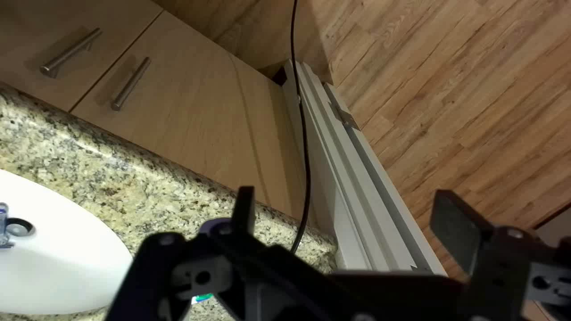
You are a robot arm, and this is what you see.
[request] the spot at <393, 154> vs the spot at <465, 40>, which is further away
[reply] spot at <393, 154>
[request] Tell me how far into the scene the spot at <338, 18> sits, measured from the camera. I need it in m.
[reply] 1.154
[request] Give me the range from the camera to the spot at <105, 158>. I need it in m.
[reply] 0.414
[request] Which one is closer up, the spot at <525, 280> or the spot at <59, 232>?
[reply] spot at <525, 280>
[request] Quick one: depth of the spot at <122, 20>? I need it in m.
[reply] 0.694
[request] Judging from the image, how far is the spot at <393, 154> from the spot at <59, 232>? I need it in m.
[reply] 1.349
